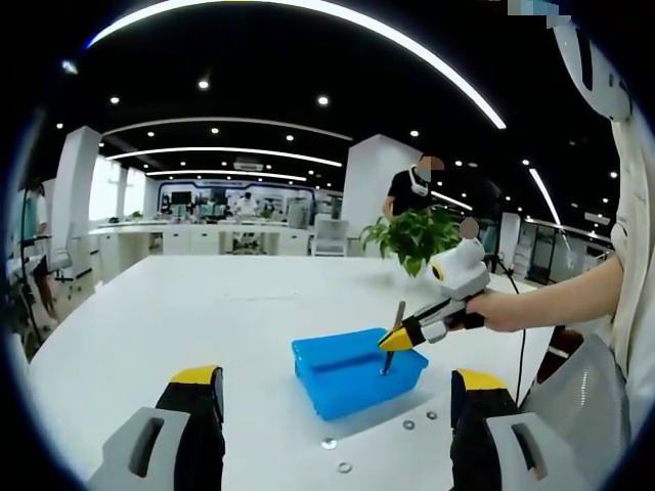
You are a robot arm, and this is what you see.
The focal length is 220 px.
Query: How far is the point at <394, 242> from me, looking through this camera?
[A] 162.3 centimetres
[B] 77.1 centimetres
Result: B
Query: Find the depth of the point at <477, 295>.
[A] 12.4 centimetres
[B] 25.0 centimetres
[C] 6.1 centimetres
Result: B
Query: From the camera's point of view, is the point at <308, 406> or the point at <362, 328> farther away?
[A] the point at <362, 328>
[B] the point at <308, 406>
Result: A
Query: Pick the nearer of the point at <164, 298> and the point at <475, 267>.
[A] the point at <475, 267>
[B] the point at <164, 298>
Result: A
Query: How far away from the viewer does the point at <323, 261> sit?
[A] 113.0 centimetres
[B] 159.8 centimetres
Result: A
